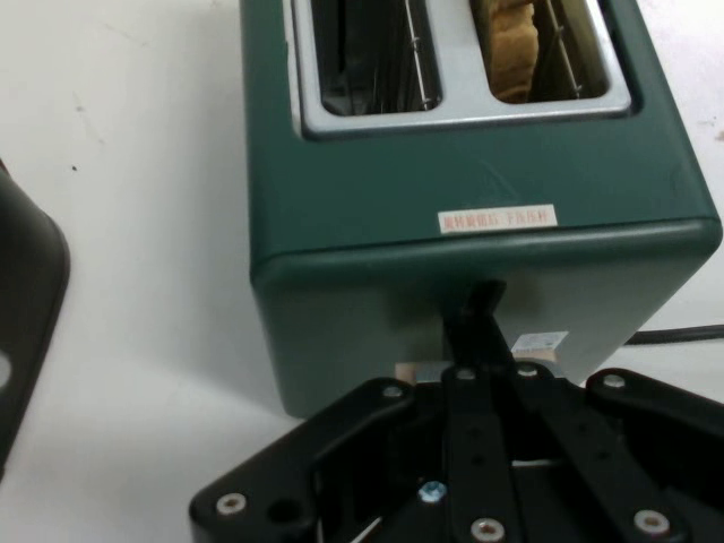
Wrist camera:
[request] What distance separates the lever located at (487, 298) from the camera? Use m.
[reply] Close to 0.187 meters.
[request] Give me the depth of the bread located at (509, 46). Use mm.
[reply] Roughly 211 millimeters.
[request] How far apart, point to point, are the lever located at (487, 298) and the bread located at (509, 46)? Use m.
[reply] About 0.081 meters apart.
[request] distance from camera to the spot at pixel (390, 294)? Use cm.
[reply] Looks like 18.0 centimeters.
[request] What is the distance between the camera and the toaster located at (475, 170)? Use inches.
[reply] Looks like 7.1 inches.
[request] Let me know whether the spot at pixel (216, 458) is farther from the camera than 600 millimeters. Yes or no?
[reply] No
